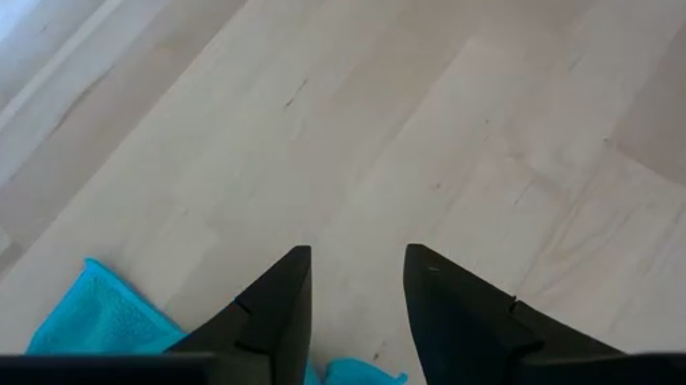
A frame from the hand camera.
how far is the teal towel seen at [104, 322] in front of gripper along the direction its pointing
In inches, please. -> Something like 4 inches.
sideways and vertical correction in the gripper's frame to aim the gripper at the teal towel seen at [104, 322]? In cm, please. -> Move the gripper 13 centimeters to the left and 9 centimeters down.
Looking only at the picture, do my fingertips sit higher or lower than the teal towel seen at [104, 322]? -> The fingertips are higher in the picture.
